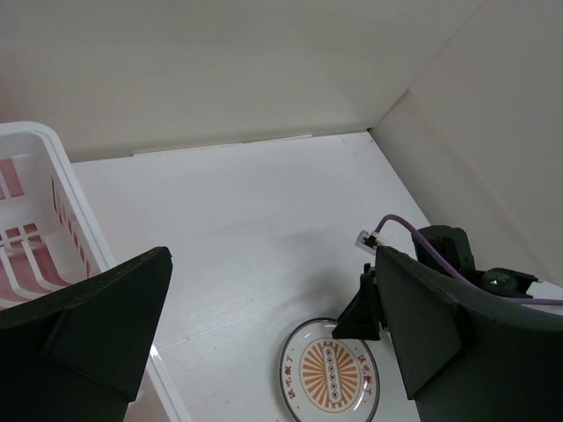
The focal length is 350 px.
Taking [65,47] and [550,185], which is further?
[550,185]

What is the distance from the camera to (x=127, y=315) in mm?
109

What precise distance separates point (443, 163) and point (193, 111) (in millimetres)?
618

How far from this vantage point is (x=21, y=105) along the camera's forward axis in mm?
442

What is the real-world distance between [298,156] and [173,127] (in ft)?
0.95

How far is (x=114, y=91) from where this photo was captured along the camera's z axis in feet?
1.59

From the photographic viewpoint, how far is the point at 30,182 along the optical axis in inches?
17.69

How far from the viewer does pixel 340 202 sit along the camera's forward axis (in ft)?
2.50

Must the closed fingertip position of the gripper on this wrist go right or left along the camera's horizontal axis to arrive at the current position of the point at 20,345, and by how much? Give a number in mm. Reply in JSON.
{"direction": "left", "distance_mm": 46}

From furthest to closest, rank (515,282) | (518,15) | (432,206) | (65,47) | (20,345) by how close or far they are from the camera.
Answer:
(432,206)
(518,15)
(515,282)
(65,47)
(20,345)

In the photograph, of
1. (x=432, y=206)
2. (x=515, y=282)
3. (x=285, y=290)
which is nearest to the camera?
(x=515, y=282)

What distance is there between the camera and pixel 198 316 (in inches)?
20.22

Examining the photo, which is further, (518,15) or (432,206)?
(432,206)

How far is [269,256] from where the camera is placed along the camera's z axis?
2.027 ft

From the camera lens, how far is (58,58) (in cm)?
41.0

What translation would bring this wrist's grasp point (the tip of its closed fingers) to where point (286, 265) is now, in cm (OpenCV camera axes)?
(1.0, 7.4, 47.2)

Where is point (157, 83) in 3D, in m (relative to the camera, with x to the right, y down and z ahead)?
(-0.187, -0.196, 0.509)

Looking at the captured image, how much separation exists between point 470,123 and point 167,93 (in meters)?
0.66

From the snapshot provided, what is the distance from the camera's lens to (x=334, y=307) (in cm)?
61.8

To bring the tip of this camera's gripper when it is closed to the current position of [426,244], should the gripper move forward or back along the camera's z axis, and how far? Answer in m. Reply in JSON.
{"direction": "forward", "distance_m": 0.323}

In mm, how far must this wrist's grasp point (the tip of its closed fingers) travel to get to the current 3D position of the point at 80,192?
326

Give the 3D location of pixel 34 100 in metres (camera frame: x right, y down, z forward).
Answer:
(-0.325, -0.150, 0.444)

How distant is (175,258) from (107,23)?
1.078 feet

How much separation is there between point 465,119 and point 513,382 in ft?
2.81

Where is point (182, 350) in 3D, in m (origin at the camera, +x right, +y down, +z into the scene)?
(-0.143, 0.189, 0.481)

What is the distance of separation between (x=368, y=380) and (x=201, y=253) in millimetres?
343

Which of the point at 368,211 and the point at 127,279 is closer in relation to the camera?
the point at 127,279
